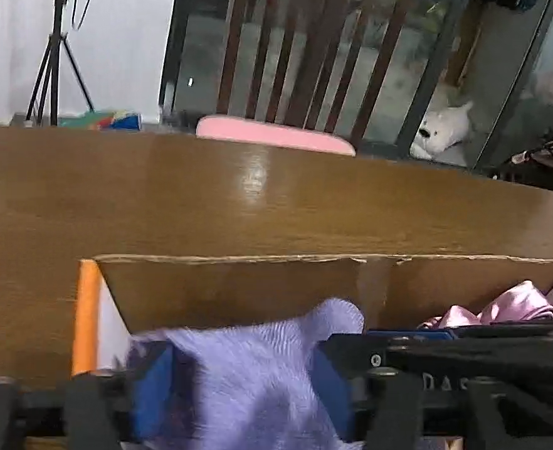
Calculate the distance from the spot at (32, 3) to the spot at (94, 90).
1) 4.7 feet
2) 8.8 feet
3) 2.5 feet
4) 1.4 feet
4
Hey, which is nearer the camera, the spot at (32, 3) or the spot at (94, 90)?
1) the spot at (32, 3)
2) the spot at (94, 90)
1
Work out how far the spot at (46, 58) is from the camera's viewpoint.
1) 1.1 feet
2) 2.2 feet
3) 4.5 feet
3
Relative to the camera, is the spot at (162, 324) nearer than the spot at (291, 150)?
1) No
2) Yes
2
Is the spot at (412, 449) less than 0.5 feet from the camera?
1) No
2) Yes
2
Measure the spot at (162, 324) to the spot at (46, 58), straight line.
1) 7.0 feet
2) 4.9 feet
2
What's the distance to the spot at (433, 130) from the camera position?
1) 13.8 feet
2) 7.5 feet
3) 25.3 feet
2
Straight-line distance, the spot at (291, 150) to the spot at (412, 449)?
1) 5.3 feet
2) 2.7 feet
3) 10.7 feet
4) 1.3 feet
4
